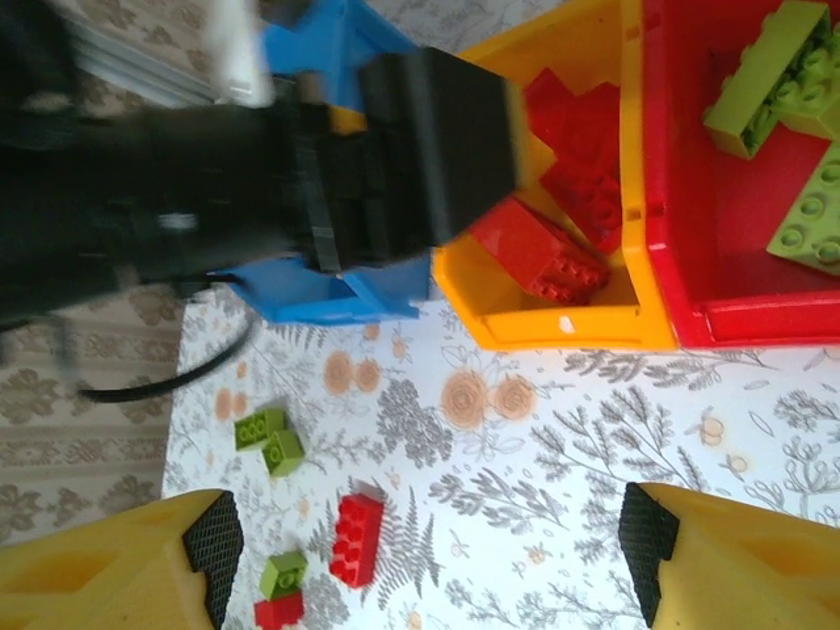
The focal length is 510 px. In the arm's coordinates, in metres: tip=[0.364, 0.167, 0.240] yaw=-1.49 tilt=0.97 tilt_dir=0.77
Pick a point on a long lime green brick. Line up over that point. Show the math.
Long lime green brick: at (739, 121)
Spot straight below the gripper: (731, 463)
Gap right in the picture: about 0.036 m
Gap up in the picture: about 0.158 m
Picture right, in the arm's axes = (cos(yaw), sin(yaw)) = (cos(-1.49), sin(-1.49)) = (0.081, -0.997)
Picture up, in the arm's axes = (-sin(yaw), cos(yaw)) = (0.997, 0.081)
Move = gap right * picture right + gap up * picture up = 0.036 * (0.081, -0.997) + 0.158 * (0.997, 0.081) = (0.160, -0.023) m
Target = tip + move = (0.364, 0.167) + (0.160, -0.023) = (0.524, 0.144) m
Distance to move = sqrt(0.160^2 + (-0.023)^2) = 0.162 m
Lined up already (within 0.02 m)? 0.162 >= 0.02, so no
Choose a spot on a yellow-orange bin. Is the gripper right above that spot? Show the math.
Yellow-orange bin: at (587, 40)
Spot straight below the gripper: (731, 463)
Gap right in the picture: about -0.021 m
Gap up in the picture: about 0.222 m
Picture right, in the arm's axes = (cos(yaw), sin(yaw)) = (cos(-1.49), sin(-1.49)) = (0.081, -0.997)
Picture up, in the arm's axes = (-sin(yaw), cos(yaw)) = (0.997, 0.081)
Move = gap right * picture right + gap up * picture up = -0.021 * (0.081, -0.997) + 0.222 * (0.997, 0.081) = (0.220, 0.039) m
Target = tip + move = (0.364, 0.167) + (0.220, 0.039) = (0.584, 0.206) m
Distance to move = sqrt(0.220^2 + 0.039^2) = 0.223 m
Lined up (within 0.02 m)? 0.223 >= 0.02, so no
